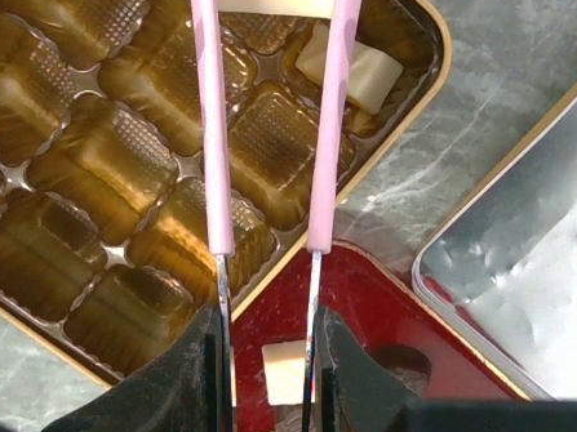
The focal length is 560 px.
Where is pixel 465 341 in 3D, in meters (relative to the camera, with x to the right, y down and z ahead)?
(0.079, 0.056, 0.245)

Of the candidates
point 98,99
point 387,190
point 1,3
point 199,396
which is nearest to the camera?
point 199,396

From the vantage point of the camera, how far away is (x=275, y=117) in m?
0.234

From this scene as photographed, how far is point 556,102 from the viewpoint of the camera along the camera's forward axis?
239 millimetres

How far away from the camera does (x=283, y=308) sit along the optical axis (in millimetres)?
264

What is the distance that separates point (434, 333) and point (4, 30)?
0.220 meters

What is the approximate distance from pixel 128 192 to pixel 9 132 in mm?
50

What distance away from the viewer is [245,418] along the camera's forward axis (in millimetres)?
278

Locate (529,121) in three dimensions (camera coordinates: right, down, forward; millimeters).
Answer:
(105, -41, 244)

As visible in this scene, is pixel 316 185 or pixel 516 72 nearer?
pixel 316 185

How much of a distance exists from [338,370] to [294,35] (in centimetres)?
14.9

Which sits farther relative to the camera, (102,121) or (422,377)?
(422,377)

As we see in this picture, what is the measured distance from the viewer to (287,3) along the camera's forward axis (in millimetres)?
158

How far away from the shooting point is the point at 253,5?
0.157 metres

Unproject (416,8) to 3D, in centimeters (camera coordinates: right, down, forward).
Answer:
(4.1, -6.6, 18.2)

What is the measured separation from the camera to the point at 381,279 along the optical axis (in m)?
0.247

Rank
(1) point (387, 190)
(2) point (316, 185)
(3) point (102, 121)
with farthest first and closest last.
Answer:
(1) point (387, 190), (3) point (102, 121), (2) point (316, 185)

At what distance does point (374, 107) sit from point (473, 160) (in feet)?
0.218

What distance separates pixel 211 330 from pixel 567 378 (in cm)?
22.1

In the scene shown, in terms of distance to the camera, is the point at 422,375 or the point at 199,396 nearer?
the point at 199,396

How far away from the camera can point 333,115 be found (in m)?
0.139

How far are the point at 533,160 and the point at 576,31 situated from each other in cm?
5.5

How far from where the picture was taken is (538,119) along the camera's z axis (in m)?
0.244
